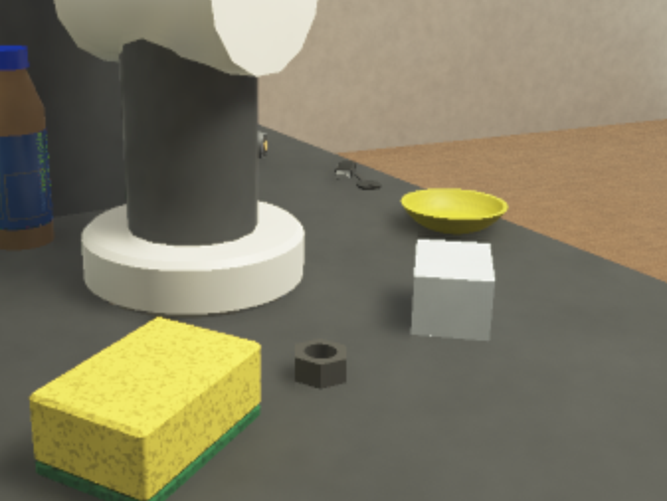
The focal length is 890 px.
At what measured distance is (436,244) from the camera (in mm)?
543

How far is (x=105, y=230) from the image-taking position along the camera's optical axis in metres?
0.550

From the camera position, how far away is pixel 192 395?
357 millimetres

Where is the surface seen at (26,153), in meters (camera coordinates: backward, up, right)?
(-0.593, 0.067, -0.211)

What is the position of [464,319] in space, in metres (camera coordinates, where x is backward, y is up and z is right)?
(-0.499, -0.038, 0.070)

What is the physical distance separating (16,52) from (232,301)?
0.233 m

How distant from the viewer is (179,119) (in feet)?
1.643

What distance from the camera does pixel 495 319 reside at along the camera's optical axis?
529mm

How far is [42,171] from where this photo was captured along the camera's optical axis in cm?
60.8

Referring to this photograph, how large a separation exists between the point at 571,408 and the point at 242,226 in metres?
0.217

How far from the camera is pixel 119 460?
33.5cm

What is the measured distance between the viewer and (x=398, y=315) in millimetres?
529

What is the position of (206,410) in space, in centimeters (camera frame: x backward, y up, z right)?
(-36.7, -6.7, -5.3)

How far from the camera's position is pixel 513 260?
2.045 ft
